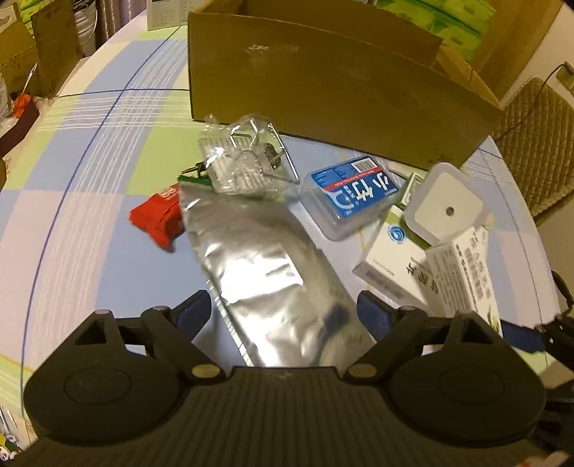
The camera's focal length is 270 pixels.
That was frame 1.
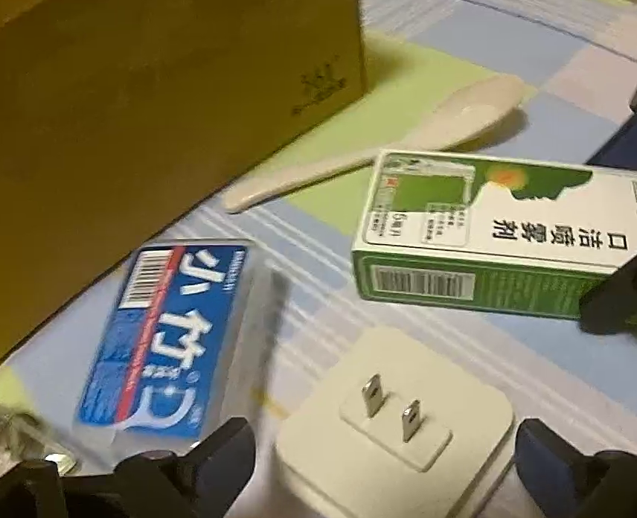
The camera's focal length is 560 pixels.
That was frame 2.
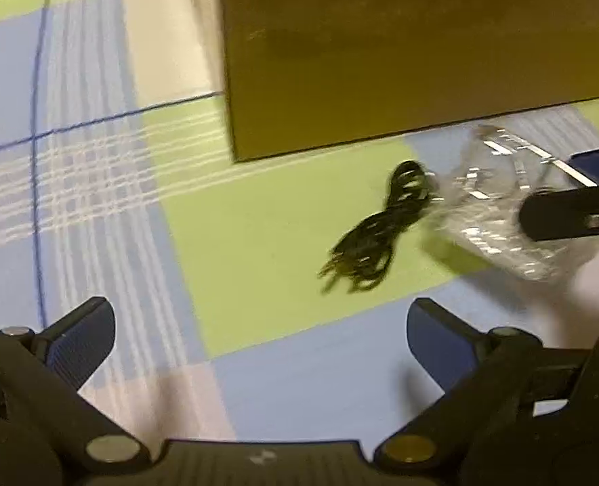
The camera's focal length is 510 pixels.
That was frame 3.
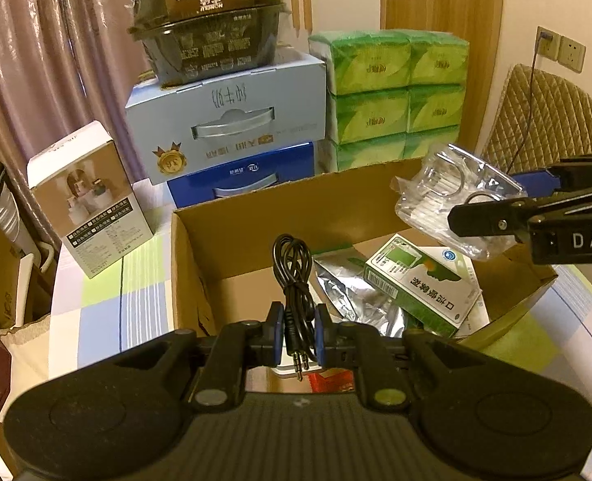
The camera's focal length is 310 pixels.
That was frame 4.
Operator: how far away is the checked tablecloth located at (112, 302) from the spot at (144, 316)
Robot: Approximately 66 millimeters.
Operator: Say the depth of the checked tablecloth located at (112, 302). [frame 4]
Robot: Approximately 379 millimeters.
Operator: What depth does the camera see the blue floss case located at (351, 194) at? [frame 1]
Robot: Approximately 225 millimeters.
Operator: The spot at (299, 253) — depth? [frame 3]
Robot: Approximately 255 millimeters.
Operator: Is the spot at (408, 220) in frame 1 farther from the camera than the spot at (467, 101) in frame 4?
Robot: No.
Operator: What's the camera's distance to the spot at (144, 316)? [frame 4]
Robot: Approximately 365 millimeters.
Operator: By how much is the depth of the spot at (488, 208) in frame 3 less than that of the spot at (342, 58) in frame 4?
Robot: 159 millimeters.
